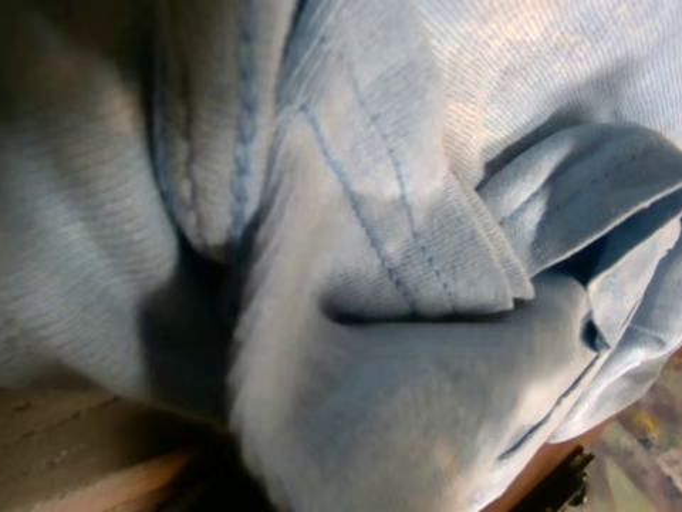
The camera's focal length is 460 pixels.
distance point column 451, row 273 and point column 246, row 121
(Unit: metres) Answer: Somewhere around 0.04 m.
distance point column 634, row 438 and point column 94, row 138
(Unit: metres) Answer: Somewhere around 1.17 m.
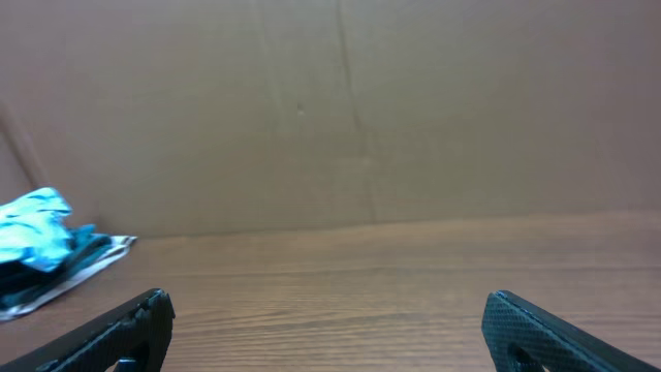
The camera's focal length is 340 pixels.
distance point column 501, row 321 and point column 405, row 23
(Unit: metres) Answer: Somewhere around 0.53 m.
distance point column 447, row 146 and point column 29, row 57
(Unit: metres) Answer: Somewhere around 0.89 m.
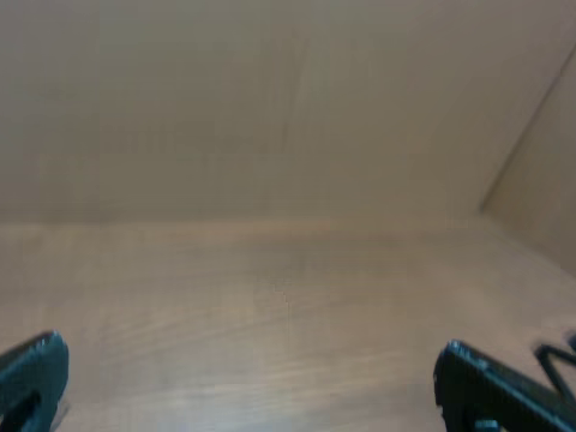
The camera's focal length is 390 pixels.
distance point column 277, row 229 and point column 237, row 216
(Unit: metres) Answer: Somewhere around 0.09 m.
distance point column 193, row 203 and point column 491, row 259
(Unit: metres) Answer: Somewhere around 0.69 m.
